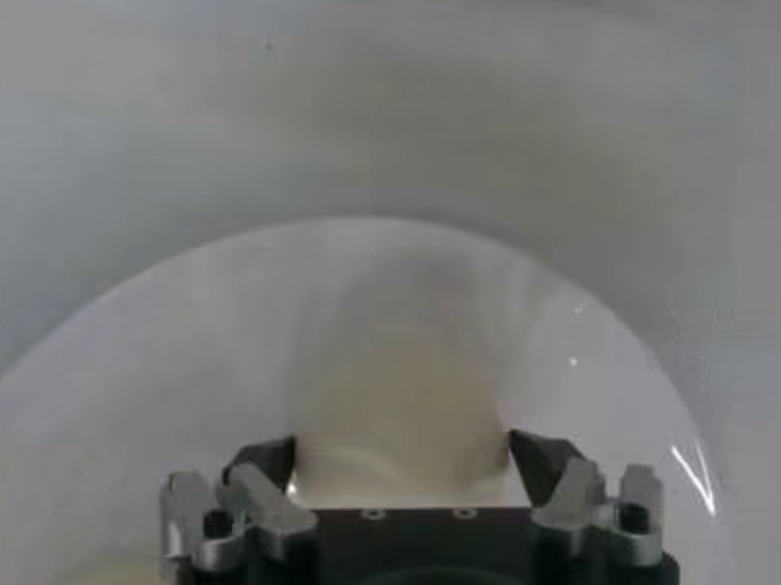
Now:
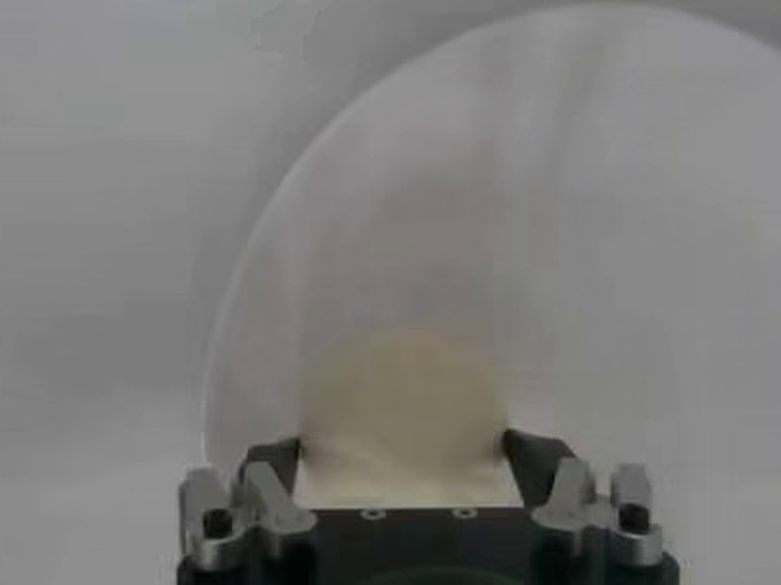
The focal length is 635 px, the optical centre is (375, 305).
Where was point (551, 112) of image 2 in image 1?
[300, 322]
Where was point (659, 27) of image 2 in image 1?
[413, 239]
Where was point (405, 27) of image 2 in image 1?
[146, 221]
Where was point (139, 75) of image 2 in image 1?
out of view
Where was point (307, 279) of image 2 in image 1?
[1, 519]
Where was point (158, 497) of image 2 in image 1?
out of view
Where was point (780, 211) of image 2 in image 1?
[556, 416]
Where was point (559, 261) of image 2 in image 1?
[317, 476]
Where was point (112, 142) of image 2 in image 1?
out of view
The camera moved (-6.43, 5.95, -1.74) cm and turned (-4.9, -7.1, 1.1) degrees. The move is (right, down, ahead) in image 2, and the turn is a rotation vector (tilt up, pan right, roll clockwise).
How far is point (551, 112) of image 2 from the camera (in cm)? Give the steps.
Match in image 1: (300, 322)
Lens distortion: small
Without the rotation = (300, 322) rotated by (4.9, 7.1, -1.1) degrees = (379, 268)
Disparity in x = 379 - 551 = -172 px
Pixels from centre = 379 - 375 = 4 px
Depth = (focal length * move right - pixels from centre * move ahead) / disparity = (635 * (-6.43) - 4 * (-1.74)) / (-172) = (-4083.05 - (-6.96)) / (-172) = -4076.09 / (-172) = 23.7 cm
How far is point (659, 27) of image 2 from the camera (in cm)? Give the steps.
Match in image 1: (413, 239)
Lens distortion: small
Without the rotation = (413, 239) rotated by (4.9, 7.1, -1.1) degrees = (492, 180)
Disparity in x = 492 - 659 = -167 px
Pixels from centre = 492 - 375 = 117 px
Depth = (focal length * move right - pixels from centre * move ahead) / disparity = (635 * (-6.43) - 117 * (-1.74)) / (-167) = (-4083.05 - (-203.58)) / (-167) = -3879.47 / (-167) = 23.2 cm
